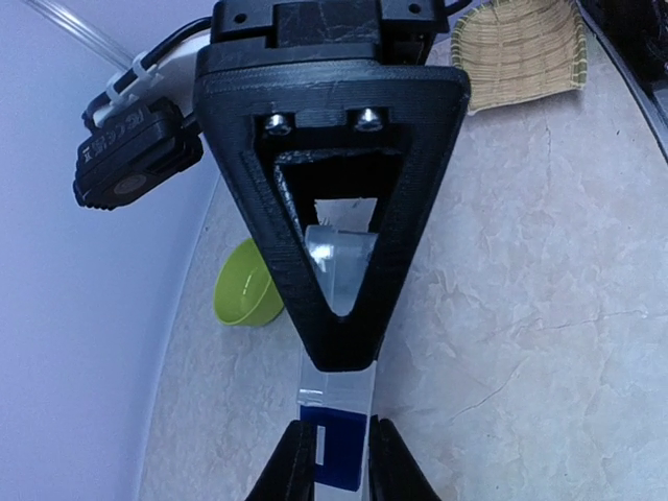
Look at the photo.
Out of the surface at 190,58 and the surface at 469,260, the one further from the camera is the surface at 469,260.
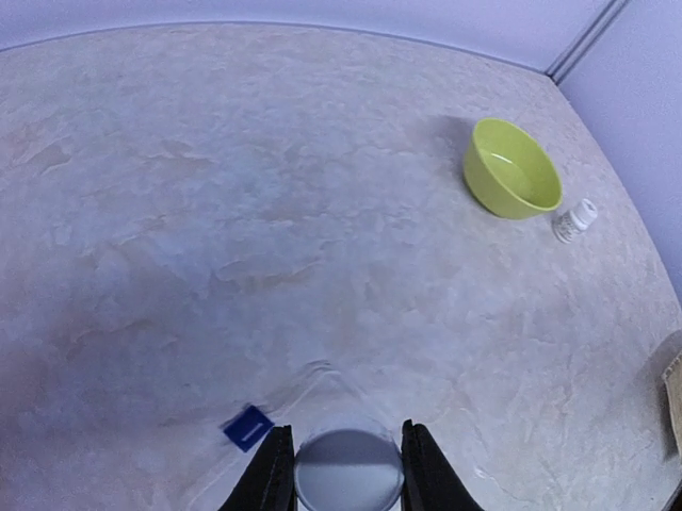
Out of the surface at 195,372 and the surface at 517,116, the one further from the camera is the surface at 517,116.
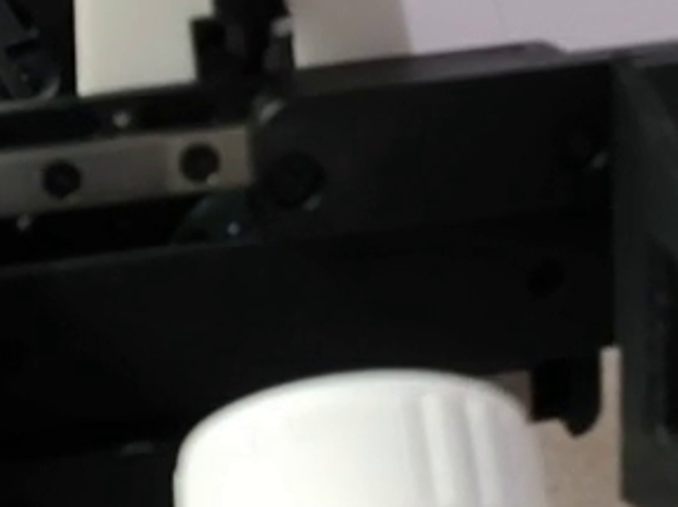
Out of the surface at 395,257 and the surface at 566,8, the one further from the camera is the surface at 566,8.
